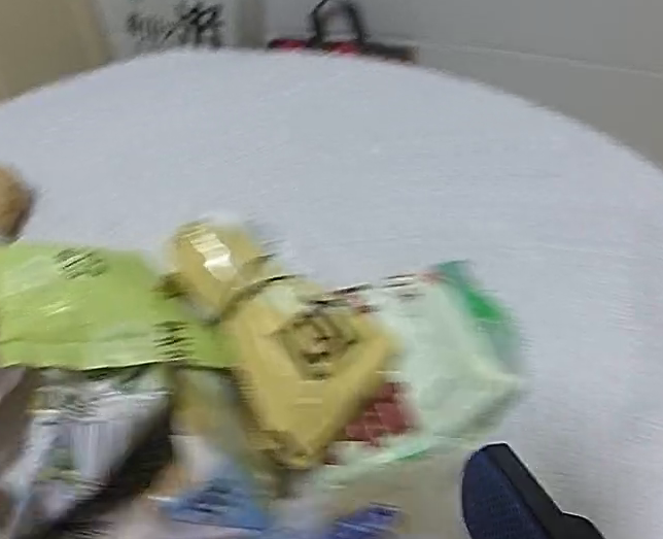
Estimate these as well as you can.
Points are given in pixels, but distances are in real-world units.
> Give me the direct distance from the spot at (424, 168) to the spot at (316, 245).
The distance is about 5.9 cm.
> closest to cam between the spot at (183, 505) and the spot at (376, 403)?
The spot at (183, 505) is in front.
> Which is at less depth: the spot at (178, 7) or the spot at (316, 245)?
The nearer one is the spot at (316, 245).
